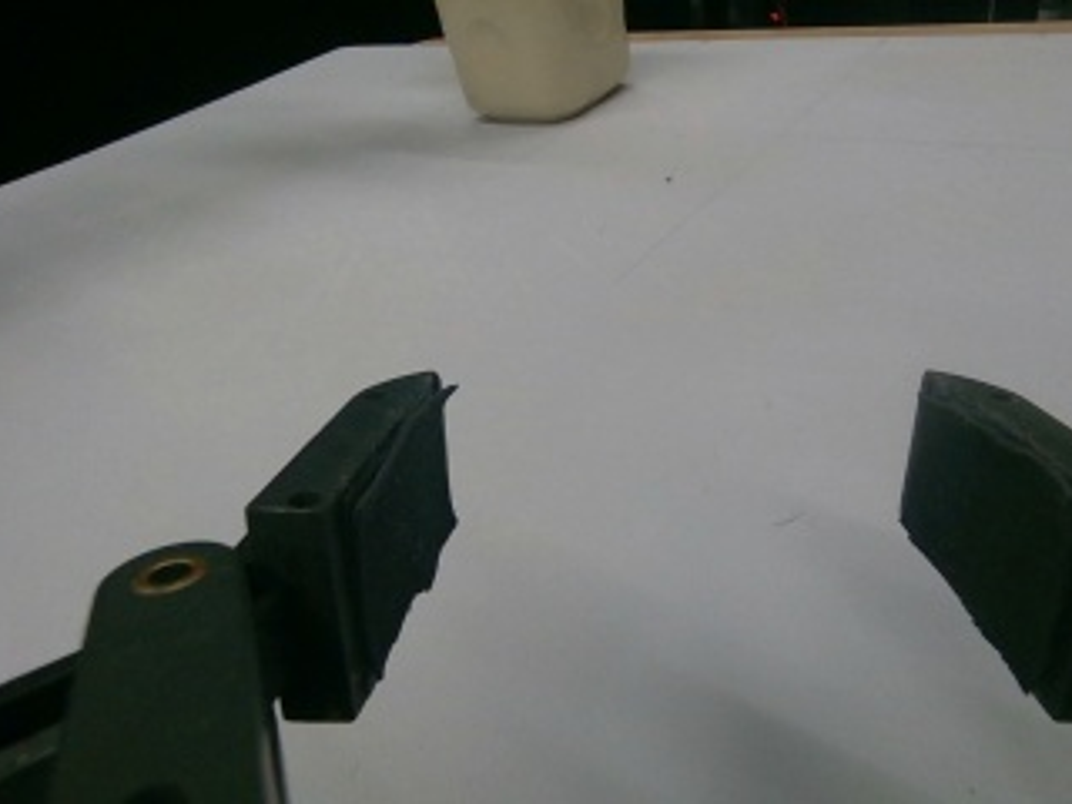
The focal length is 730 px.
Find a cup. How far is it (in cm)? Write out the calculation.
Location: (530, 55)
Edges: (453, 61), (628, 61)
Span in the image = 628 - 453 = 175 px
Actual span ≈ 9.6 cm
Distance = focal length · actual span / span in the image = 730 · 9.6 / 175 = 40.0 cm
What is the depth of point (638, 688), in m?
0.136
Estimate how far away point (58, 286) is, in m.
0.339
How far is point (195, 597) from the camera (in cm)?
6.2
